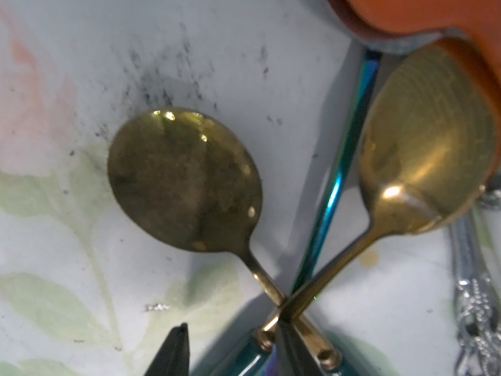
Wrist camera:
If the two vertical halves of the frame changed places, would the ornate silver handle at pixel (480, 307) be found to the right of the centre line? Answer in JSON.
Answer:
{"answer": "no"}
From the camera's view, the space between the ornate silver handle at pixel (480, 307) and the gold-bowled spoon at pixel (186, 181) lies on which side of the ornate silver handle at pixel (480, 307), right or left? Answer in JSON.
Answer:
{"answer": "left"}
If you cropped rows off the top of the photo one at a time, which of the gold-bowled spoon at pixel (186, 181) or the ornate silver handle at pixel (480, 307) would disappear first? Answer in JSON.
Answer:
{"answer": "the gold-bowled spoon"}
Tearing strips off a print of this image starting at its top, which of the gold-bowled spoon at pixel (186, 181) or the ornate silver handle at pixel (480, 307) is torn away first? Answer in JSON.
Answer:
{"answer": "the gold-bowled spoon"}
